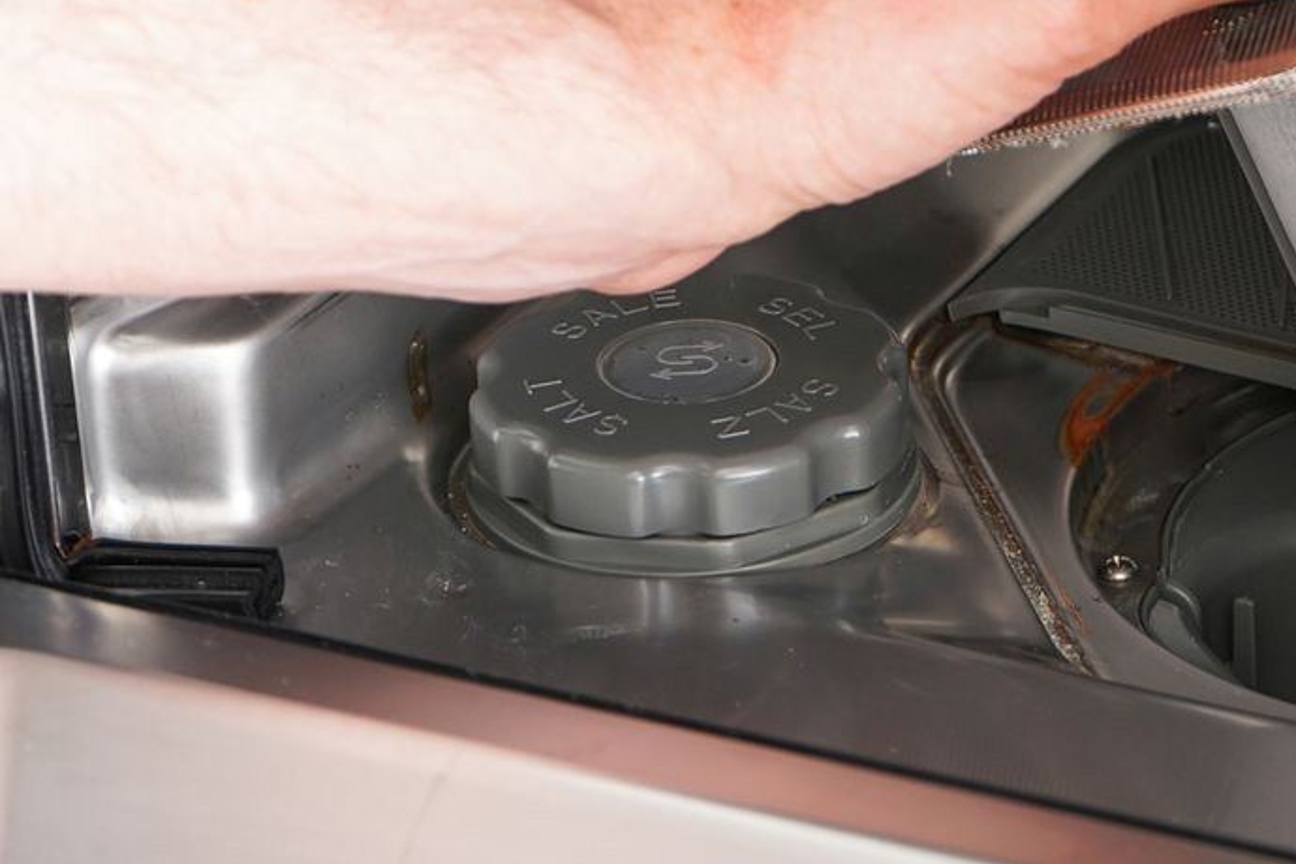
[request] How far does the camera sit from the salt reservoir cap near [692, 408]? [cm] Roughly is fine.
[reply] Roughly 85 centimeters from the viewpoint.
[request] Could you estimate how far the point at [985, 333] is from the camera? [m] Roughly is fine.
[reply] The camera is 0.92 meters from the point at [985, 333].
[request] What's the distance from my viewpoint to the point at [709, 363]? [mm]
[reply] Around 864 millimeters.
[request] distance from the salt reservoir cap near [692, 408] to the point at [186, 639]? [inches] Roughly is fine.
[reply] They're about 4 inches apart.
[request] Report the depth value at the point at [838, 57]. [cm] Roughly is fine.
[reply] Close to 74 centimeters.
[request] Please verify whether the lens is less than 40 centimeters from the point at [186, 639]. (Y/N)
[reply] N.
